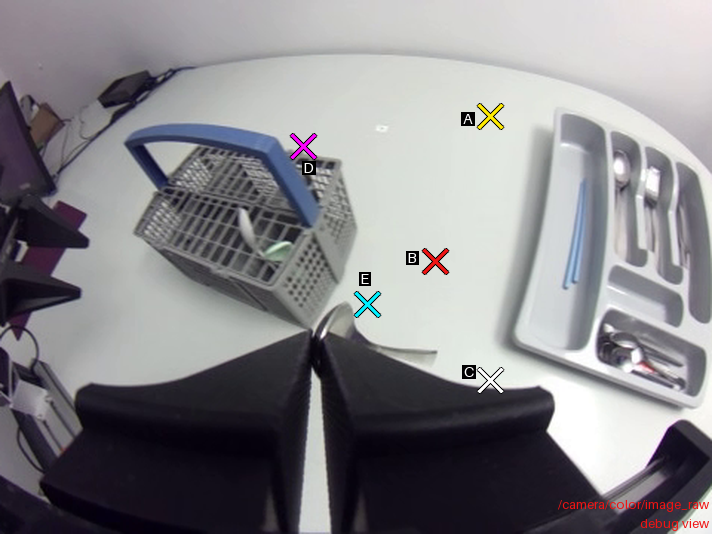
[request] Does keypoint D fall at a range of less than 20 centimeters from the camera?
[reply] no
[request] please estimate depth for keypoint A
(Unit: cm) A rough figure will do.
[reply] 49 centimeters.
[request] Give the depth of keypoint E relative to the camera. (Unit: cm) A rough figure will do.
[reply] 38 centimeters from the camera.
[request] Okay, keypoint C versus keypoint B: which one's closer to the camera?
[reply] It's keypoint C.
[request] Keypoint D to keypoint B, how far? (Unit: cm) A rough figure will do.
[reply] 30 centimeters
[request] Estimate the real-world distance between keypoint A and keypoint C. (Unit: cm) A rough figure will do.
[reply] About 41 centimeters, straight-line.
